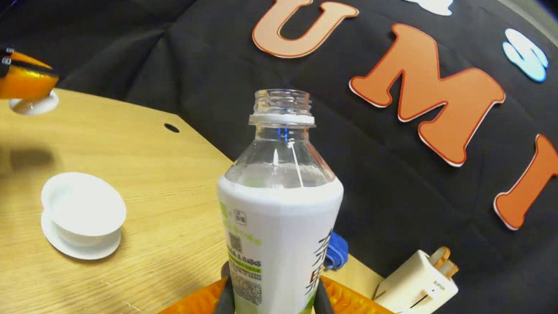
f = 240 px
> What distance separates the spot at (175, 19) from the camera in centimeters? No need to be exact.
~69 centimeters.
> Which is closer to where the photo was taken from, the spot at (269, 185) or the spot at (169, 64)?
The spot at (269, 185).
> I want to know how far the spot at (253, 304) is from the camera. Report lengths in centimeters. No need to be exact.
~9 centimeters.
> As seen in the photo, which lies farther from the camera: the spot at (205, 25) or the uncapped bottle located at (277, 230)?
The spot at (205, 25).
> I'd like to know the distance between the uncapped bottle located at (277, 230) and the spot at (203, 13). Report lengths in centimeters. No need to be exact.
~91 centimeters.
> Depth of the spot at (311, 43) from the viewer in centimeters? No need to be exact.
~57 centimeters.
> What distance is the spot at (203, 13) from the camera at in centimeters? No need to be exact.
~67 centimeters.
